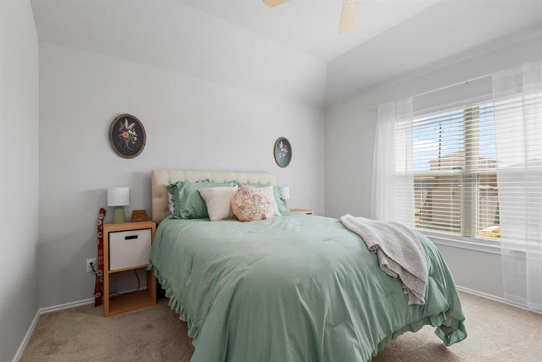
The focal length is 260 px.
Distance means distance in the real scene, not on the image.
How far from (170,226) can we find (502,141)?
3.23 m

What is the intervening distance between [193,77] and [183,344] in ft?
9.05

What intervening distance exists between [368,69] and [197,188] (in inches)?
104

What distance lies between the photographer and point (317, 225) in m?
2.03

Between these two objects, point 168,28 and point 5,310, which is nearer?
point 5,310

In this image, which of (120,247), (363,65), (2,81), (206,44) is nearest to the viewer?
(2,81)

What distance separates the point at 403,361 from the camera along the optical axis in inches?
63.4

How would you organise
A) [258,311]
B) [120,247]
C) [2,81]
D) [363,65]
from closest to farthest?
[258,311], [2,81], [120,247], [363,65]

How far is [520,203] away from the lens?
7.77ft

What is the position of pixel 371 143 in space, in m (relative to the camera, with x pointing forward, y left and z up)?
(3.72, -1.45, 0.54)

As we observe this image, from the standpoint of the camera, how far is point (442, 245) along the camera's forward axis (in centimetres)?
297

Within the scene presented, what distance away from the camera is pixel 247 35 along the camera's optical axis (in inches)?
112

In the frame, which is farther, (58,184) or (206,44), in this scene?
(206,44)

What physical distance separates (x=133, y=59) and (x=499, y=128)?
376 cm

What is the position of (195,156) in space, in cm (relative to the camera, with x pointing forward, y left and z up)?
(313, 92, 30)

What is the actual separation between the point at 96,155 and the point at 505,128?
3982mm

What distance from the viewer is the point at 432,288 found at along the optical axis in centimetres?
157

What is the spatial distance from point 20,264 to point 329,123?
4112 millimetres

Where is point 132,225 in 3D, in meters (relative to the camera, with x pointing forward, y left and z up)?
(2.34, 1.26, -0.40)

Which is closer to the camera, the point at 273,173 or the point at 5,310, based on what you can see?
the point at 5,310

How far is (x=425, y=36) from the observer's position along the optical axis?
8.82 ft

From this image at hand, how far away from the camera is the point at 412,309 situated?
1458 millimetres

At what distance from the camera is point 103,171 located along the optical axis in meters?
2.56
